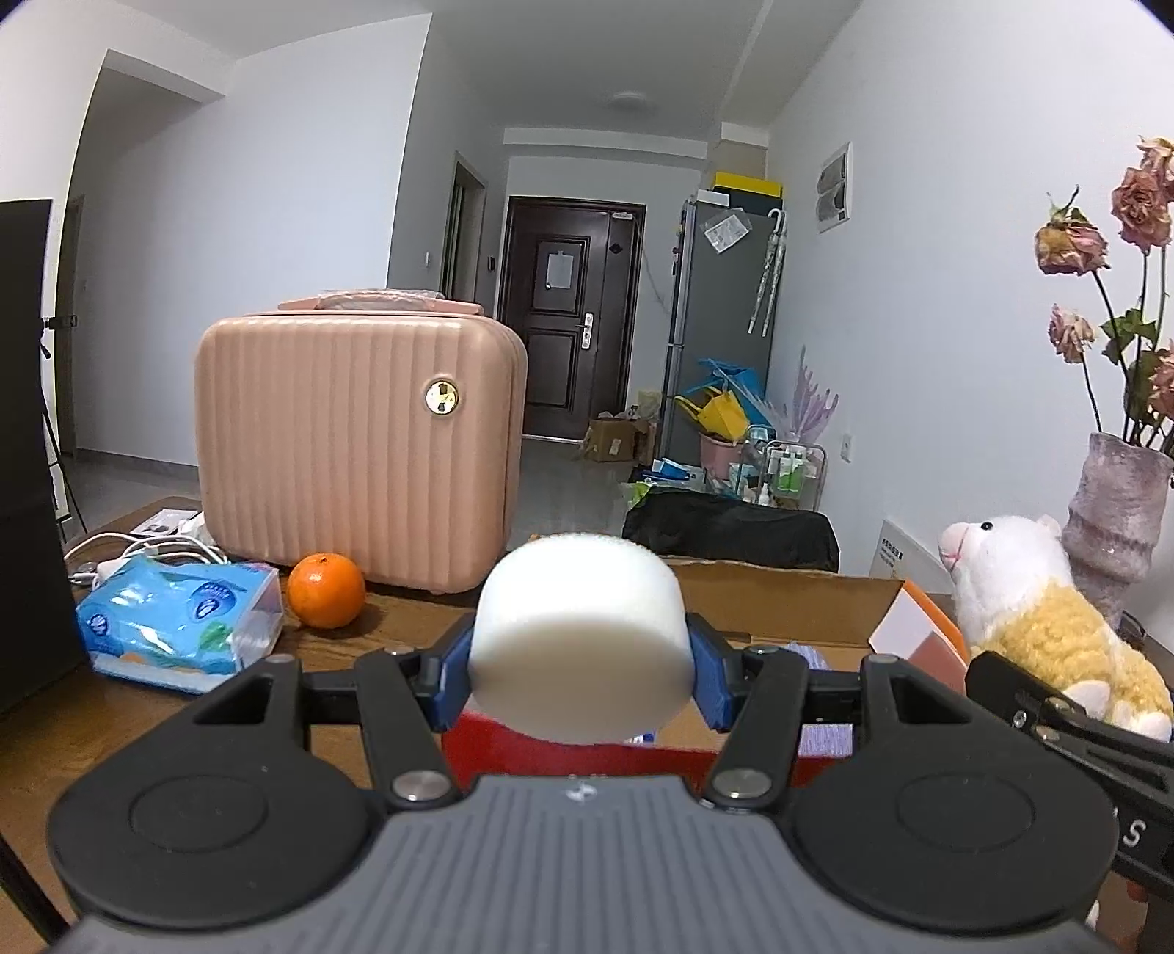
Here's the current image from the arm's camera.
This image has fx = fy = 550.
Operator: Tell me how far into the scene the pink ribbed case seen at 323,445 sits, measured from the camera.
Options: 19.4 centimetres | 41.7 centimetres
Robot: 41.7 centimetres
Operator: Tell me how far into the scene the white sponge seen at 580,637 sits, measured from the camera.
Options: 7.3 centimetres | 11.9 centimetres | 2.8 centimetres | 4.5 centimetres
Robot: 11.9 centimetres
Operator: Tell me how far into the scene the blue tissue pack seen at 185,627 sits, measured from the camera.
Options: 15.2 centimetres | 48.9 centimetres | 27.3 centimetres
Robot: 27.3 centimetres
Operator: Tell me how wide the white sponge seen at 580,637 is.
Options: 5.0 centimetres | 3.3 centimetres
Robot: 5.0 centimetres
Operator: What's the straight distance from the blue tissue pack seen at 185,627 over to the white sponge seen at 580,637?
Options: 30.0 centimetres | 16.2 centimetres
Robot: 30.0 centimetres
